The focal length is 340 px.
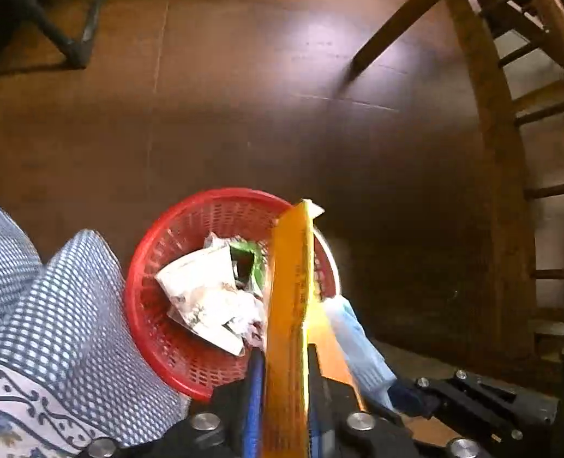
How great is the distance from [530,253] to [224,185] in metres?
0.415

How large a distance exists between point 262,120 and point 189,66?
15.9 centimetres

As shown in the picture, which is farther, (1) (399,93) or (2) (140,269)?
(1) (399,93)

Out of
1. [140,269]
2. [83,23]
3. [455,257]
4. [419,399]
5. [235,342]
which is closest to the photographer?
[419,399]

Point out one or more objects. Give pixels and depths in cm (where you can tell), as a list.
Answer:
- flat orange carton (289, 317): 10.3 cm
- mask (359, 343): 16.9 cm
- wooden chair (539, 153): 25.7 cm
- red mesh basket (173, 228)

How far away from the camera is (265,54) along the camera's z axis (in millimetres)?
550

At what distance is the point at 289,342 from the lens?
0.099 metres

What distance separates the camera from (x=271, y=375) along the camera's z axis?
3.91 inches

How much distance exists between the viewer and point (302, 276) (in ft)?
0.353

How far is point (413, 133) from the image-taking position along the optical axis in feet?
2.039

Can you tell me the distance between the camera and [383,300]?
1.828 ft

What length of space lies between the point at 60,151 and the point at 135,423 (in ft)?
1.460

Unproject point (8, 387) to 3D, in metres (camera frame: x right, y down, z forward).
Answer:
(-0.107, 0.057, 0.087)

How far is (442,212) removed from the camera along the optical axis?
61.9cm

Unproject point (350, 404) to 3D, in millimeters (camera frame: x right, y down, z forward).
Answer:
(19, 48, 83)

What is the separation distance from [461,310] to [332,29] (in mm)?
634

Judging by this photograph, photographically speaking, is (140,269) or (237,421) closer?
(237,421)

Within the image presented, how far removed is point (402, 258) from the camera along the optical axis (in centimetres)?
57.9
